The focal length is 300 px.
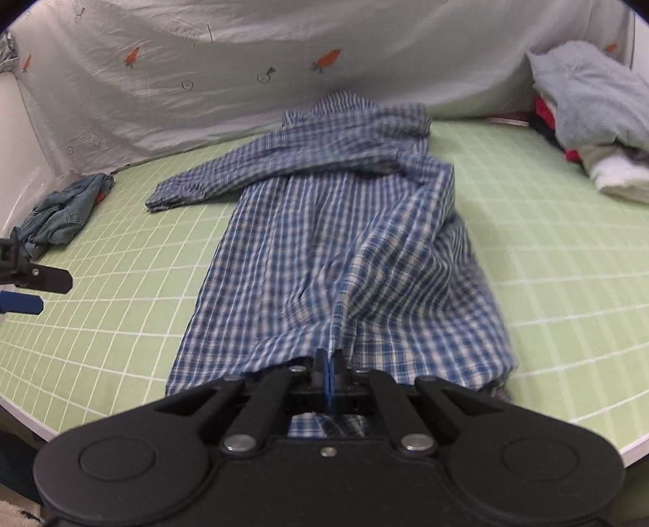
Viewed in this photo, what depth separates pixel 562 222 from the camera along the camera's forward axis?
0.297 meters

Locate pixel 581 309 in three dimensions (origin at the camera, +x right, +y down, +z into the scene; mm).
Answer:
(238, 27, 213)

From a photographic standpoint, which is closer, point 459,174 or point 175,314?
point 175,314

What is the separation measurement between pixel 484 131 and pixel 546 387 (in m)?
0.533

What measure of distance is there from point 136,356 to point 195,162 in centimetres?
46.5

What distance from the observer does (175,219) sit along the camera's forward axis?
1.328 ft

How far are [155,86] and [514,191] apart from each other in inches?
30.47

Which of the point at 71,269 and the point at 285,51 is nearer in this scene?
the point at 71,269

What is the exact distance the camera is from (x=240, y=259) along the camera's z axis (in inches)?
11.70

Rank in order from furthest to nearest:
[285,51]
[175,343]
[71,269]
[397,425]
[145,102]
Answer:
[145,102] > [285,51] > [71,269] > [175,343] > [397,425]

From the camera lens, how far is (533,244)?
278mm

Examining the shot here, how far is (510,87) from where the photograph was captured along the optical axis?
1.517ft

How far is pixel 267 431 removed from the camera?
6.0 centimetres

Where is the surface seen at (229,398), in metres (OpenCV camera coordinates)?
(-0.028, 0.033, 0.077)

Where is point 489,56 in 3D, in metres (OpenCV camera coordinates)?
(0.320, -0.455, 0.418)

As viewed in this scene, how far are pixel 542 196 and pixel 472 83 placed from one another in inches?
12.64

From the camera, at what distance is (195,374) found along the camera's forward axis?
0.212m

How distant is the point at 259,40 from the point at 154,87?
0.979 ft

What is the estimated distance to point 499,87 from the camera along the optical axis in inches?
18.29

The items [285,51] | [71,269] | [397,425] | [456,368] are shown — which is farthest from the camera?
[285,51]

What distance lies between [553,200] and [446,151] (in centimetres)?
19.7

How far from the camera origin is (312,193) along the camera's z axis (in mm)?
324

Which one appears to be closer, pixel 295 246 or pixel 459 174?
pixel 295 246
